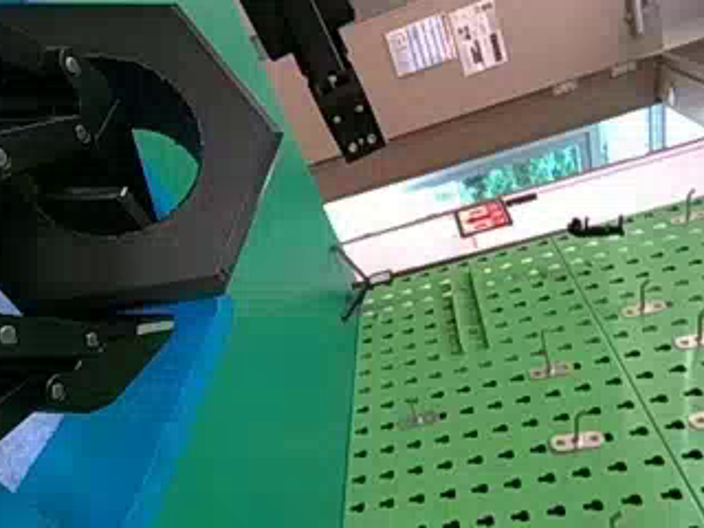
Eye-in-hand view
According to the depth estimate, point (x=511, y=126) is 2.48 metres from the camera.
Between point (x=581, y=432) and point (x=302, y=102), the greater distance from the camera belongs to point (x=302, y=102).
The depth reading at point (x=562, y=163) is 3.85 metres.
